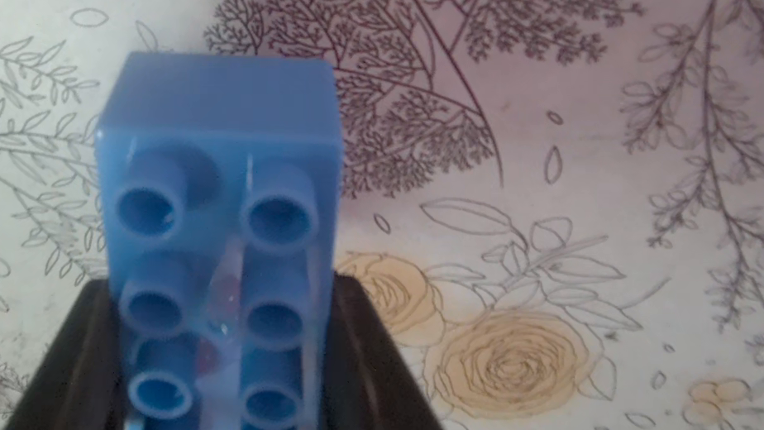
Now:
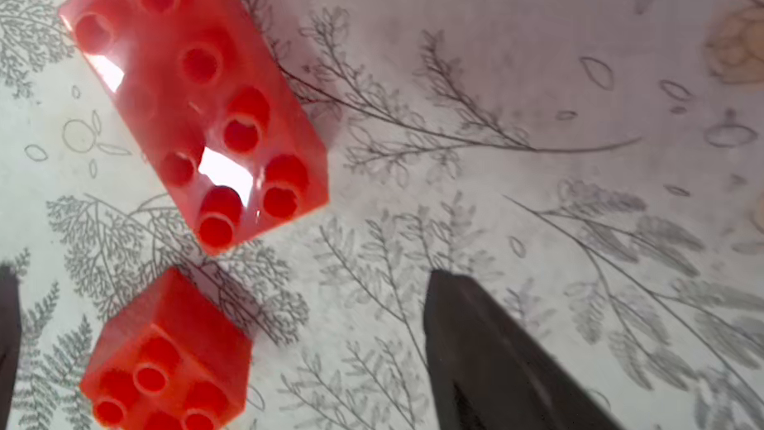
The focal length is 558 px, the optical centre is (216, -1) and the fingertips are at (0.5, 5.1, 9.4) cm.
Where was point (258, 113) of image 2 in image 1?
out of view
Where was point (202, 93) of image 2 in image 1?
out of view
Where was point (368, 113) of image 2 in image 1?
[5, 385]
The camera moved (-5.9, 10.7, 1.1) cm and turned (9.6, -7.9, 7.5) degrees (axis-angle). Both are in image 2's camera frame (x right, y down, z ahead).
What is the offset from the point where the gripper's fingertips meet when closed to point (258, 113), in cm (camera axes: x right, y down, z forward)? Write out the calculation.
Match in image 1: out of view, so can't triangulate
Depth ≈ 11.4 cm
Right of the camera = (x − centre x) × depth ÷ focal length = (258 − 216) × 11.4 ÷ 558 = 0.9 cm
Down from the camera = (y − centre y) × depth ÷ focal length = (113 − (-1)) × 11.4 ÷ 558 = 2.3 cm
Offset = (right, down, depth) − fingertips = (0.9, 2.3, 11.4) − (0.5, 5.1, 9.4) = (0.4, -2.8, 2.0) cm
Is that point where the fingertips would close? no
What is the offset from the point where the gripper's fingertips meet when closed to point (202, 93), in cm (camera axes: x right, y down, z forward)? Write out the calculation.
Match in image 1: out of view, so can't triangulate
Depth ≈ 11.5 cm
Right of the camera = (x − centre x) × depth ÷ focal length = (202 − 216) × 11.5 ÷ 558 = -0.3 cm
Down from the camera = (y − centre y) × depth ÷ focal length = (93 − (-1)) × 11.5 ÷ 558 = 1.9 cm
Offset = (right, down, depth) − fingertips = (-0.3, 1.9, 11.5) − (0.5, 5.1, 9.4) = (-0.8, -3.2, 2.1) cm
Is that point where the fingertips would close? no
